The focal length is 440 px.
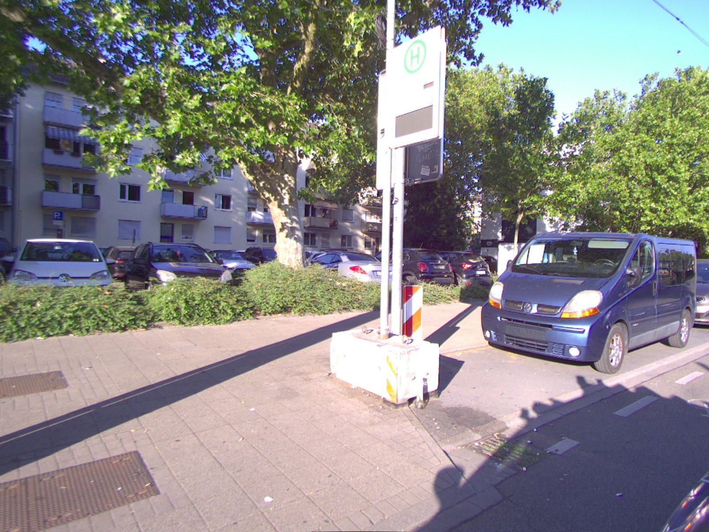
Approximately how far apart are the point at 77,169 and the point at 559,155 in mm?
31821

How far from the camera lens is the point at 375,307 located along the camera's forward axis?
1017 centimetres

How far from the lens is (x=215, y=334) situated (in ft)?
22.4

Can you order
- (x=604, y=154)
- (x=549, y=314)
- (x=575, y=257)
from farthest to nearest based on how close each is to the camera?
(x=604, y=154)
(x=575, y=257)
(x=549, y=314)

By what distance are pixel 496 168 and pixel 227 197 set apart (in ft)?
102

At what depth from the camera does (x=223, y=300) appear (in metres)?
7.98

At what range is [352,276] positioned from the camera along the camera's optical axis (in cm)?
1123

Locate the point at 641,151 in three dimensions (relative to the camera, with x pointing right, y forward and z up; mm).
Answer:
(17463, 26425, 6693)

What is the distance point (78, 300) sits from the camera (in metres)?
6.74

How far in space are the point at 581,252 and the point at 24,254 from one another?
39.3 feet

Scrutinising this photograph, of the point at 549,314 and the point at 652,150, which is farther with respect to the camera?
the point at 652,150

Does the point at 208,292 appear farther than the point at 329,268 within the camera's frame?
No

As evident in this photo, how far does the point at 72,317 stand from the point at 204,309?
193cm

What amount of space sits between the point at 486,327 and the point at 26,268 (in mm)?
7926

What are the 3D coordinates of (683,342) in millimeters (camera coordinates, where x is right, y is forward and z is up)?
(5890, 7802, -1320)

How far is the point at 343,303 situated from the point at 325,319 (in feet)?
4.75

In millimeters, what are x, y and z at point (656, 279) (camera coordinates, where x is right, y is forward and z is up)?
(4560, 6562, -194)

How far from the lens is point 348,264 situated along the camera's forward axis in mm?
12779

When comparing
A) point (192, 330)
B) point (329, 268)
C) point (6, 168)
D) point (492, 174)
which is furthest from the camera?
point (6, 168)

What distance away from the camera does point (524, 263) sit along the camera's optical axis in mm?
7130

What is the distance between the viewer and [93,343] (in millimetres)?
5947

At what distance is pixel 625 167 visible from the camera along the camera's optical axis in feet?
92.0
